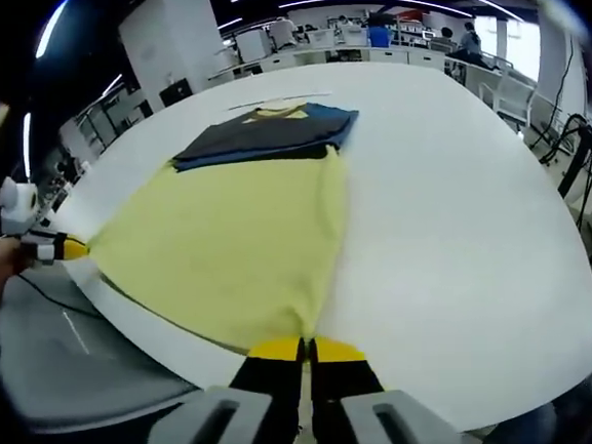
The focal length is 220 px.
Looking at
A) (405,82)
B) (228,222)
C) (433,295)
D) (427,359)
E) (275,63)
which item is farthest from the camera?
(275,63)

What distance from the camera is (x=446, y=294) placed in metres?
0.124

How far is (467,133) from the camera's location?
10.17 inches

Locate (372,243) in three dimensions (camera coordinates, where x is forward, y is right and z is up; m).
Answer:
(0.169, 0.063, -0.017)

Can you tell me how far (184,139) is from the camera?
469 millimetres

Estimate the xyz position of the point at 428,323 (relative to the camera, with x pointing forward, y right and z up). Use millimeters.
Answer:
(115, 91, -68)

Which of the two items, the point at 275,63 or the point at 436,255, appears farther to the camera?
the point at 275,63

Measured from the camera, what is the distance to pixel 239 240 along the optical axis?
173 mm

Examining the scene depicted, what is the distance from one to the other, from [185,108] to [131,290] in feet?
3.240

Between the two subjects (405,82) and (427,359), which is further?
(405,82)

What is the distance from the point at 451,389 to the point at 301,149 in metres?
0.302

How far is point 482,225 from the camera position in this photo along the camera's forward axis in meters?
0.151

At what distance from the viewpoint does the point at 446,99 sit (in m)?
0.370

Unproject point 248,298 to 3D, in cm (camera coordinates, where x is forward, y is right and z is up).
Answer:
(13.8, -3.2, -5.2)

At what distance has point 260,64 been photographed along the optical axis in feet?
6.296

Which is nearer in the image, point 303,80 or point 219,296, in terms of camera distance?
point 219,296

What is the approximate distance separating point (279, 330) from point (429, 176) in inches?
8.55

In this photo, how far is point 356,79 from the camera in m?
0.534

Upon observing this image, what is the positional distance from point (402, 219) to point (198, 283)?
18.1 centimetres

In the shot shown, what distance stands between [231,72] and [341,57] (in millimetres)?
2769

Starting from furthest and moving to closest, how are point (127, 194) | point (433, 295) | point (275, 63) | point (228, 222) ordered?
point (275, 63) > point (127, 194) > point (228, 222) > point (433, 295)

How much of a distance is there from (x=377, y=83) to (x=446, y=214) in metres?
0.503

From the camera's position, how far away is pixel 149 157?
48.2 centimetres
